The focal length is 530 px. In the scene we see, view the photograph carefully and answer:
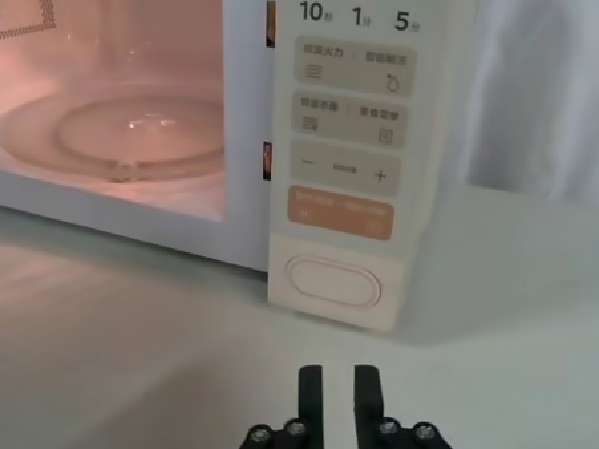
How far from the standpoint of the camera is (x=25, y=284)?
352mm

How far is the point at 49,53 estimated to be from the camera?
1.770ft

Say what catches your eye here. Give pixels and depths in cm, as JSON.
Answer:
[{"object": "button", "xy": [336, 282], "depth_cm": 30.4}]

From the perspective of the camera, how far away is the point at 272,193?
0.949 feet

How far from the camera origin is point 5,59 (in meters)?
0.49

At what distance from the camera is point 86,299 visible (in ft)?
1.13

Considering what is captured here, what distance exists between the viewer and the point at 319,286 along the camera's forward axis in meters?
0.31

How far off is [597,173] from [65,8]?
0.60 m

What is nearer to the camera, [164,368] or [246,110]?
[246,110]

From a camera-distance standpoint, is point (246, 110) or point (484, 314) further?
point (484, 314)

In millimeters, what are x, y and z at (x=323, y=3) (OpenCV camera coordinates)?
(11, -100, 232)

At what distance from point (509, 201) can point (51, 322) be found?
1.313ft

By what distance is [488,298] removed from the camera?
0.37m

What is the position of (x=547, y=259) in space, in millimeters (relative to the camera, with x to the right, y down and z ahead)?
(199, 28, 413)

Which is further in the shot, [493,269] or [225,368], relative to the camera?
[493,269]

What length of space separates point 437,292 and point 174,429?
0.649 feet

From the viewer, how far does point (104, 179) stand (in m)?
0.39

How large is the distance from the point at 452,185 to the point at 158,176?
286 mm
